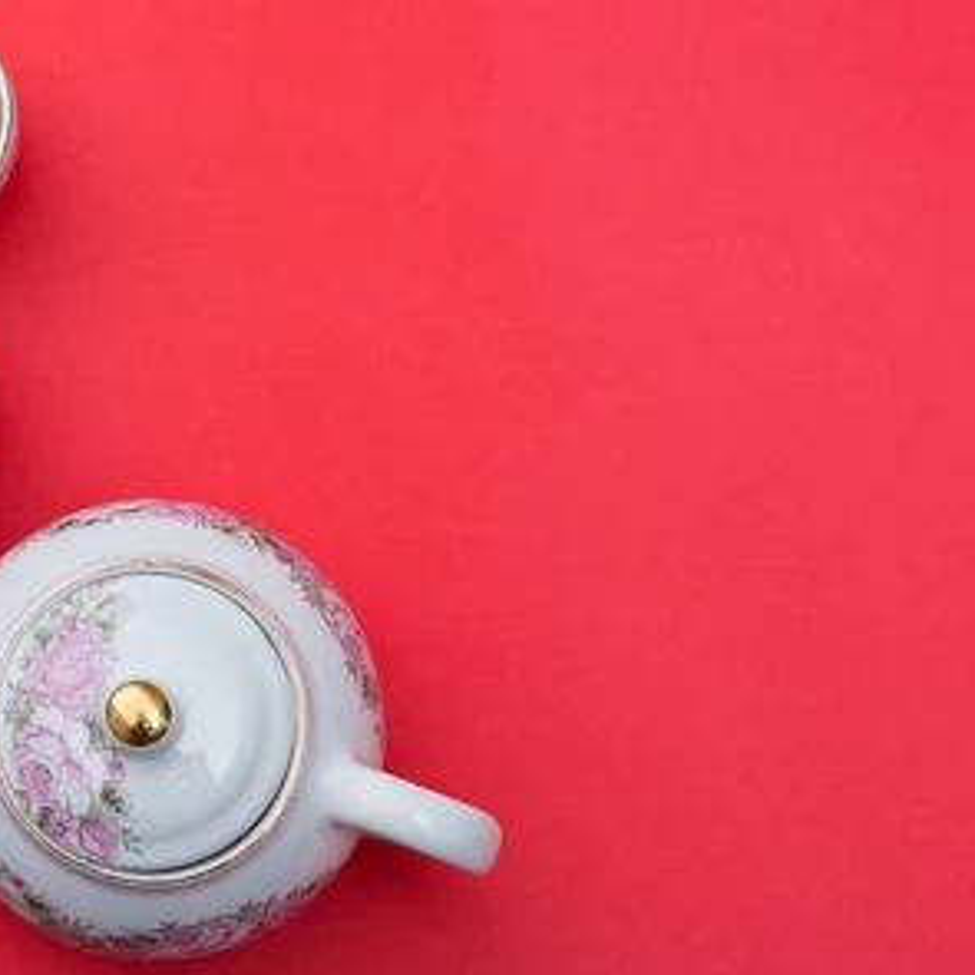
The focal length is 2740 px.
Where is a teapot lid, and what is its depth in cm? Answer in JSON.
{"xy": [147, 722], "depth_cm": 59.1}
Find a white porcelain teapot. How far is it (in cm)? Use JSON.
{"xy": [140, 722], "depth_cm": 59.1}
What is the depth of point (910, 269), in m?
0.720
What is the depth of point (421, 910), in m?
0.705
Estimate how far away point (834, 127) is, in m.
0.723
